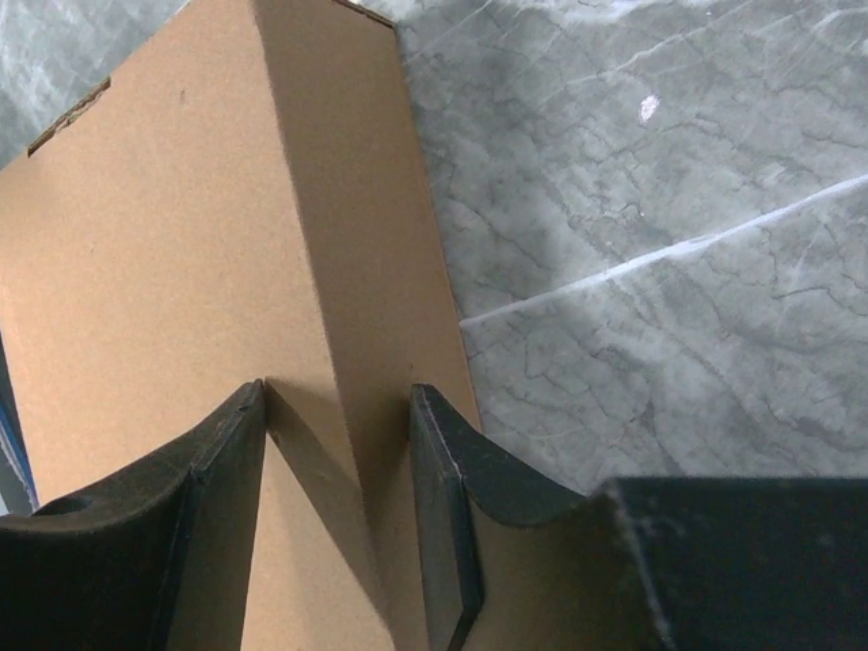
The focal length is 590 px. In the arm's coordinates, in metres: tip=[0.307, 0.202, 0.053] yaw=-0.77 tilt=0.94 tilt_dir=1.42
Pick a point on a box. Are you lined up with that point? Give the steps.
Box: at (213, 254)
Where the gripper would land if lowered vertically: (343, 396)
Offset right in the picture ≈ -0.028 m
Offset up in the picture ≈ 0.035 m
Picture right, in the arm's axes = (cos(yaw), sin(yaw)) = (cos(-0.77), sin(-0.77)) = (0.718, -0.696)
Picture up, in the arm's axes = (-sin(yaw), cos(yaw)) = (0.696, 0.718)
Move = offset right × picture right + offset up × picture up = -0.028 × (0.718, -0.696) + 0.035 × (0.696, 0.718) = (0.004, 0.045) m
Goal = tip + move = (0.307, 0.202) + (0.004, 0.045) = (0.311, 0.247) m
Distance to move = √(0.004² + 0.045²) = 0.045 m
Lined up (within 0.02 m)? 0.045 ≥ 0.02, so no
